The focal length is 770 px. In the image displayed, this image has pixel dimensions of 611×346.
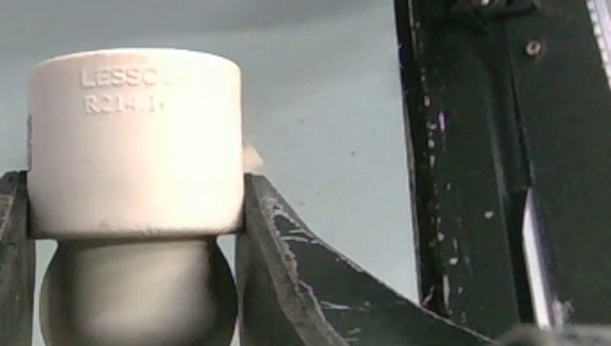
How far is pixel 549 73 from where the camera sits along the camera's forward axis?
55.7cm

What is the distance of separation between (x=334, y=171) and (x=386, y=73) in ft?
0.287

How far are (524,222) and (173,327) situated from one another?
1.390ft

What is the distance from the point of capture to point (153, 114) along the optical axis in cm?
11.6

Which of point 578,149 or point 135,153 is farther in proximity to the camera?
point 578,149

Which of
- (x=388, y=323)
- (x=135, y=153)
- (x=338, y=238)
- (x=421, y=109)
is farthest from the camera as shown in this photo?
(x=421, y=109)

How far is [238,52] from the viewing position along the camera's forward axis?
599 millimetres

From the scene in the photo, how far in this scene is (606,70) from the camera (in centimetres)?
55.5

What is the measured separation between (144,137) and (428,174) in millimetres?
436

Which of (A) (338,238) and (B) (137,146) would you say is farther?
(A) (338,238)

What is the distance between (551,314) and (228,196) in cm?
40.0

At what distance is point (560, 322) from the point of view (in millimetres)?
484

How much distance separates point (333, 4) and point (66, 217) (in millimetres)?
521

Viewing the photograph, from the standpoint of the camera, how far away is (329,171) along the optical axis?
0.546 meters

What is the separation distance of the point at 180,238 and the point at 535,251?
418mm

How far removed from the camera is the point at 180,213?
0.378 feet

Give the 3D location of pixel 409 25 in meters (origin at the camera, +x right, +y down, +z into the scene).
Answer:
(0.076, -0.113, 0.597)

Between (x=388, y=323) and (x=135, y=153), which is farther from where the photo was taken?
(x=135, y=153)

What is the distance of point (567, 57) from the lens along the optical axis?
0.561m

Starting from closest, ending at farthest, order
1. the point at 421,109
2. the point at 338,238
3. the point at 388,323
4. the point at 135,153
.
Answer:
the point at 388,323 → the point at 135,153 → the point at 338,238 → the point at 421,109

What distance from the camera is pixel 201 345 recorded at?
12.1 centimetres

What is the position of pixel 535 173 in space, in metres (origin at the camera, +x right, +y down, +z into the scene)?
(0.143, -0.002, 0.526)

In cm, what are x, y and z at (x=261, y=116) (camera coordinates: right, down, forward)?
(-3.4, -4.3, 57.1)
